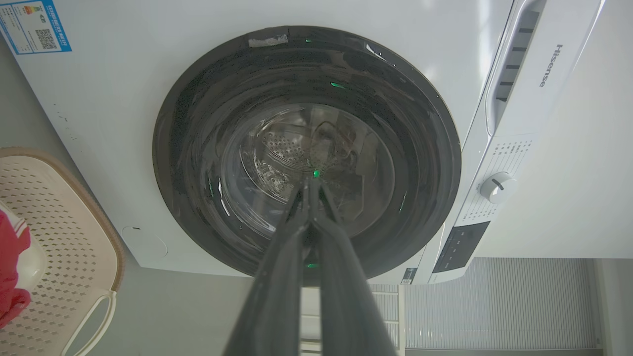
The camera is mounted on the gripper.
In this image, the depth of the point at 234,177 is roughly forty-seven centimetres.
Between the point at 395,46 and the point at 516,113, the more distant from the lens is the point at 516,113.
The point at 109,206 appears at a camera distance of fifty-three centimetres.
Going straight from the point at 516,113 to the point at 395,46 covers twenty-four centimetres.
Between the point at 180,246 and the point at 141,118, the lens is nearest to the point at 141,118.
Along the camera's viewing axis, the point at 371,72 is thirty-one centimetres out.
